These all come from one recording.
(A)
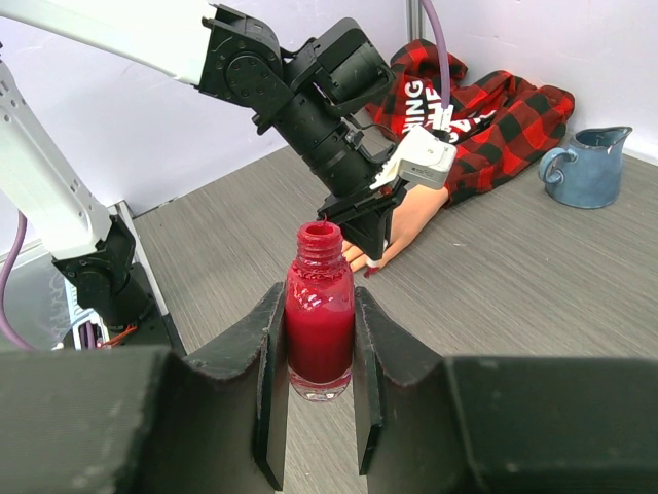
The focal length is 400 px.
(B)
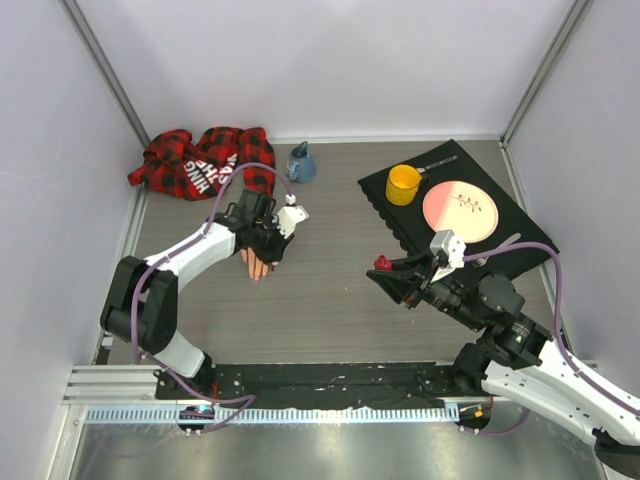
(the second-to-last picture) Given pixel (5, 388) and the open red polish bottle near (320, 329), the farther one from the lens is the open red polish bottle near (320, 329).
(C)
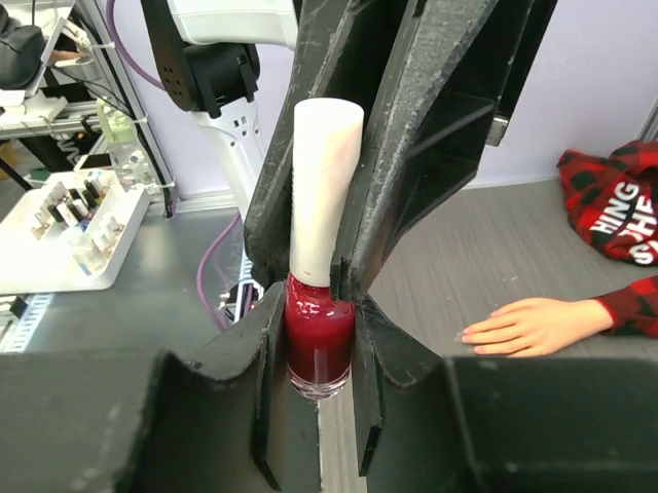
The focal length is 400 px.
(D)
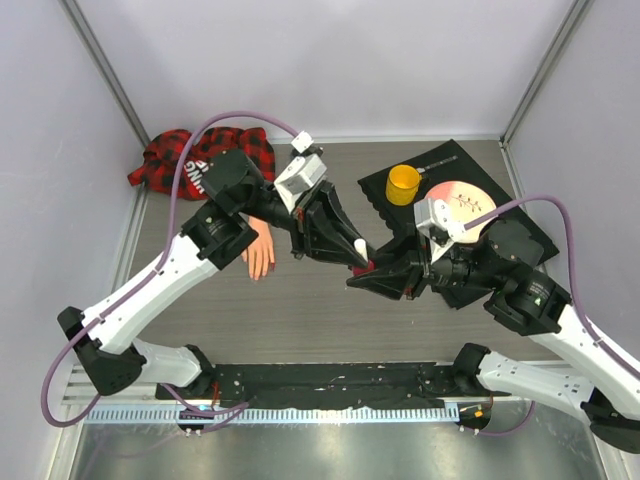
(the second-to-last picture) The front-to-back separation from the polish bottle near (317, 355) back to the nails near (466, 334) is 47 centimetres.
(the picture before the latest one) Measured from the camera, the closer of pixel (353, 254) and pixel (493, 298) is pixel (353, 254).
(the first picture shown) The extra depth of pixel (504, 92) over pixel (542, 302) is 24 centimetres.
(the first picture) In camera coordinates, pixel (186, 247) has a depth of 65 centimetres.
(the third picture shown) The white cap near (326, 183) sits 9 centimetres from the camera.
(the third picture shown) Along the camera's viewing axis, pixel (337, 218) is 9 centimetres out.
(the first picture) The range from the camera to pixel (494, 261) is 52 centimetres.
